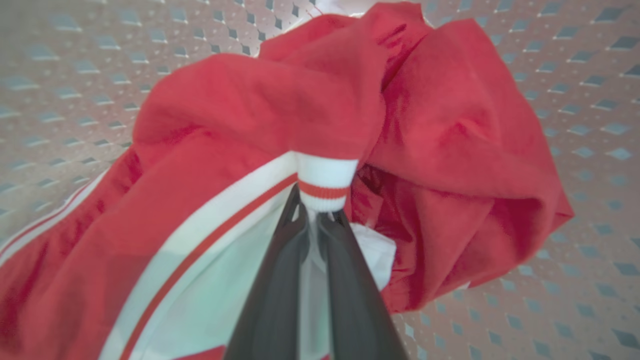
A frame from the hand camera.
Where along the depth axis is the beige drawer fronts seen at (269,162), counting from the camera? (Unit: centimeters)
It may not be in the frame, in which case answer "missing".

missing

Any basket floor in view? (yes/no)

yes

